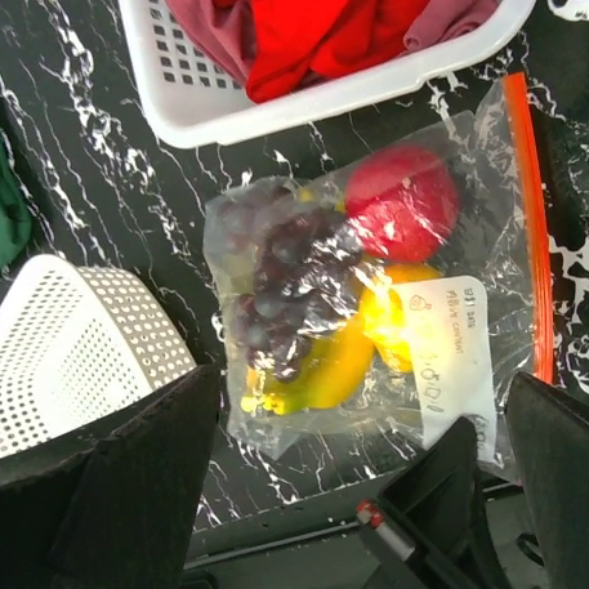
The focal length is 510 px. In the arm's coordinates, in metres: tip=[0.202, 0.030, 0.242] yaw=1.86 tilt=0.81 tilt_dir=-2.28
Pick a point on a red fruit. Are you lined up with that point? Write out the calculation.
Red fruit: pixel (402, 196)
Going straight down, the gripper lands at: (517, 285)
Gap right in the picture ~ -0.063 m
Gap up in the picture ~ 0.056 m
Picture right, in the arm's axes = (cos(yaw), sin(yaw)) = (cos(1.86), sin(1.86)) = (-0.285, 0.958)
Picture up, in the arm's axes = (-sin(yaw), cos(yaw)) = (-0.958, -0.285)
Move = gap right * picture right + gap up * picture up = -0.063 * (-0.285, 0.958) + 0.056 * (-0.958, -0.285) = (-0.036, -0.076) m
Target = tip + move = (0.202, 0.030) + (-0.036, -0.076) = (0.166, -0.046) m
Length of the move = sqrt((-0.036)**2 + (-0.076)**2) = 0.084 m
Lined up (within 0.02 m)? 0.084 >= 0.02, so no
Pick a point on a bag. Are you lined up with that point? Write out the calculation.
Bag: pixel (382, 284)
Going straight down, the gripper lands at: (517, 285)
Gap right in the picture ~ -0.076 m
Gap up in the picture ~ 0.002 m
Picture right, in the arm's axes = (cos(yaw), sin(yaw)) = (cos(1.86), sin(1.86)) = (-0.285, 0.958)
Picture up, in the arm's axes = (-sin(yaw), cos(yaw)) = (-0.958, -0.285)
Move = gap right * picture right + gap up * picture up = -0.076 * (-0.285, 0.958) + 0.002 * (-0.958, -0.285) = (0.020, -0.073) m
Target = tip + move = (0.202, 0.030) + (0.020, -0.073) = (0.222, -0.043) m
Length of the move = sqrt(0.020**2 + (-0.073)**2) = 0.076 m
Lined up (within 0.02 m)? 0.076 >= 0.02, so no
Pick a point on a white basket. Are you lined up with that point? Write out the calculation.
White basket: pixel (193, 103)
Going straight down, the gripper lands at: (517, 285)
Gap right in the picture ~ -0.217 m
Gap up in the picture ~ 0.122 m
Picture right, in the arm's axes = (cos(yaw), sin(yaw)) = (cos(1.86), sin(1.86)) = (-0.285, 0.958)
Picture up, in the arm's axes = (-sin(yaw), cos(yaw)) = (-0.958, -0.285)
Move = gap right * picture right + gap up * picture up = -0.217 * (-0.285, 0.958) + 0.122 * (-0.958, -0.285) = (-0.055, -0.243) m
Target = tip + move = (0.202, 0.030) + (-0.055, -0.243) = (0.147, -0.213) m
Length of the move = sqrt((-0.055)**2 + (-0.243)**2) = 0.249 m
Lined up (within 0.02 m)? 0.249 >= 0.02, so no
